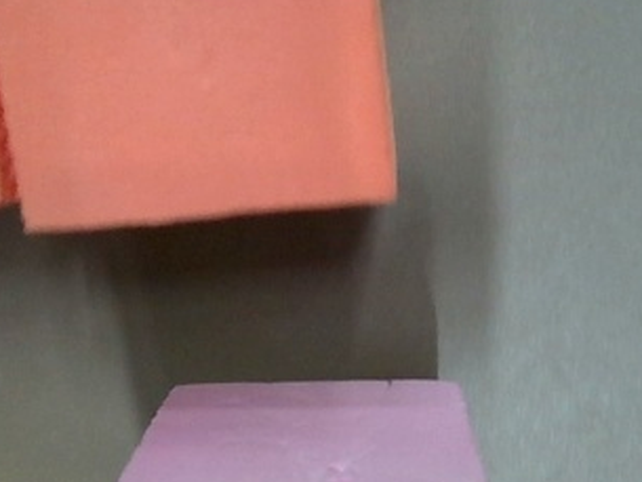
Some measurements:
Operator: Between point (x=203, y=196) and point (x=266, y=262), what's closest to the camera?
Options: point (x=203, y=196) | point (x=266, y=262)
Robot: point (x=203, y=196)
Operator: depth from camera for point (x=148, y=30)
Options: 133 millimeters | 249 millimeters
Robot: 133 millimeters
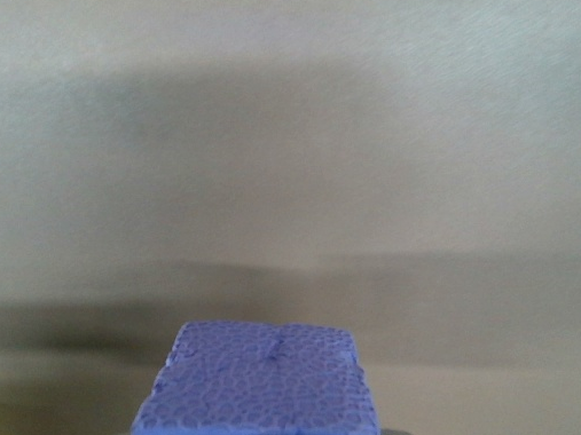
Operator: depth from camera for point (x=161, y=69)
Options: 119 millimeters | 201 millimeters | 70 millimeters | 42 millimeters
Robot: 201 millimeters
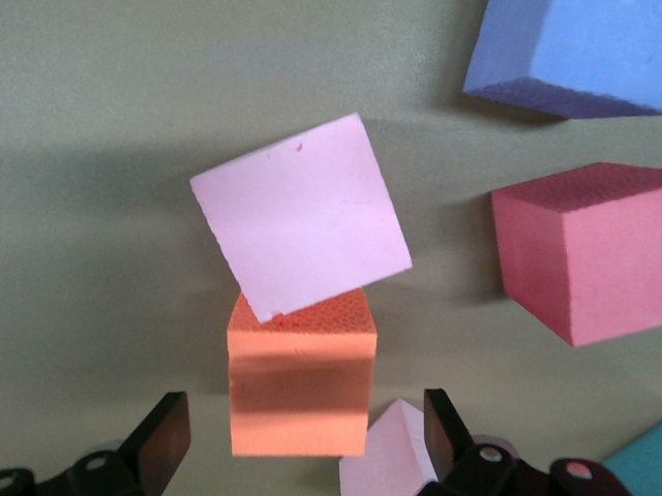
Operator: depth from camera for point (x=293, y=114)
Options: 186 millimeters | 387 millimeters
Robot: 186 millimeters
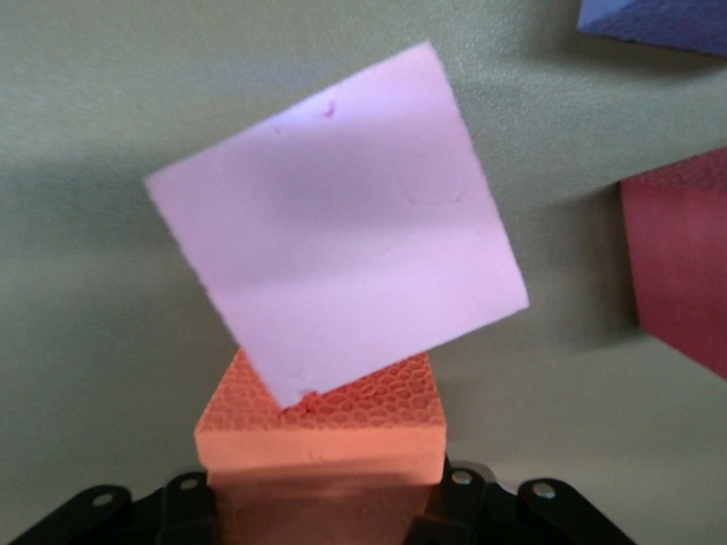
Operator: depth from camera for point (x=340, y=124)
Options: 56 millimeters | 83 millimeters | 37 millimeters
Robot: 83 millimeters
